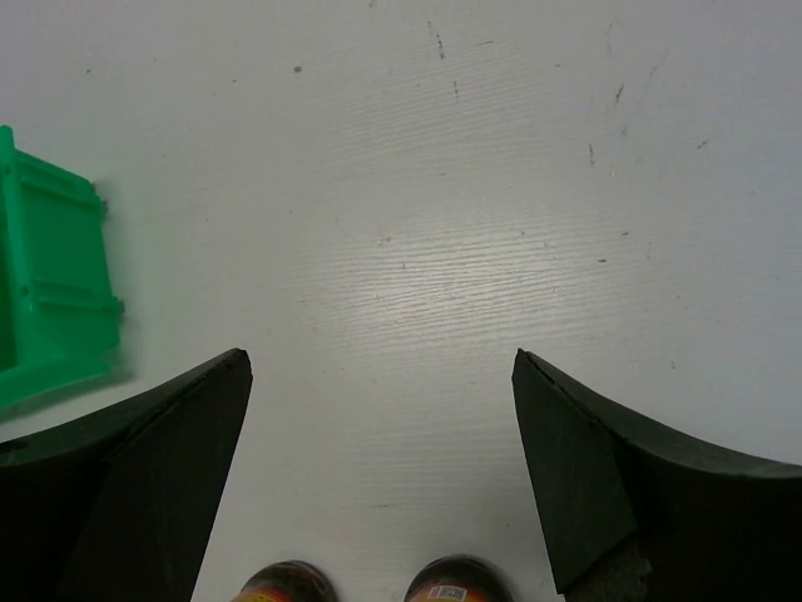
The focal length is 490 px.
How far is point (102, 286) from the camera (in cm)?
38.7
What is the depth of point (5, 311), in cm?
41.3
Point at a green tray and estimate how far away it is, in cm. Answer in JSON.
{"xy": [59, 307], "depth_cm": 33.5}
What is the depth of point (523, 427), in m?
0.141
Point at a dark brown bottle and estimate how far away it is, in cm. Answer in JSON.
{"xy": [453, 577], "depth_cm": 27.1}
